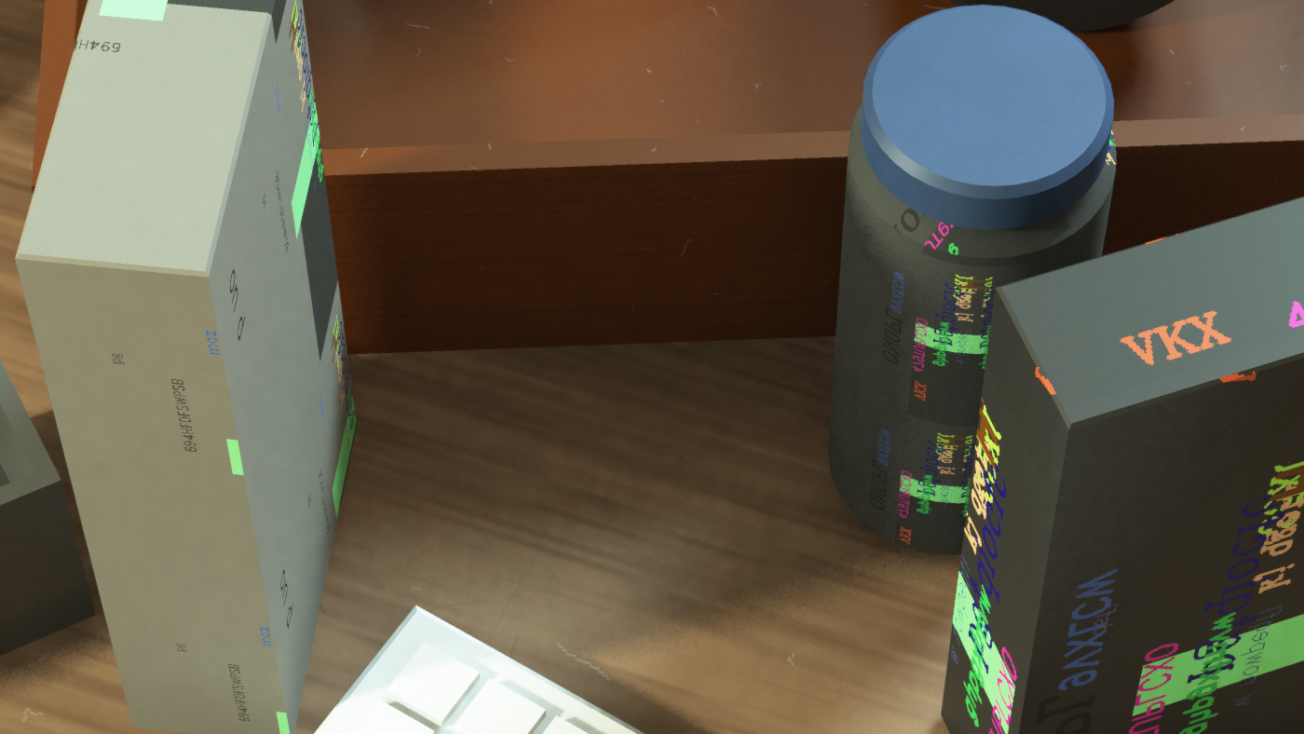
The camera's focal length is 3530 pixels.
### Can you tell if the point at (853, 64) is closer to the camera than the jar near (944, 228)? Yes or no?
no

### When you look at this picture and think about how far things are from the camera, which would you say is nearer, the point at (1125, 478) or the point at (507, 609)?
the point at (1125, 478)

### Has the point at (487, 169) got more than 0.4 m of space between it and the camera? Yes or no?
yes

### Say how far the jar near (944, 228) is from the point at (487, 169). Use meters.
around 0.134 m

### Would you say the point at (1216, 526) or the point at (1288, 55) is farther from the camera?
the point at (1288, 55)

### What's the range from the camera to the point at (221, 457), in meters?
around 0.749 m

### dist the point at (221, 457) to the point at (1125, 478), in meters?
around 0.191 m

### How much distance lies between the point at (853, 64) and the point at (507, 609), point to point, in meters?
around 0.195 m

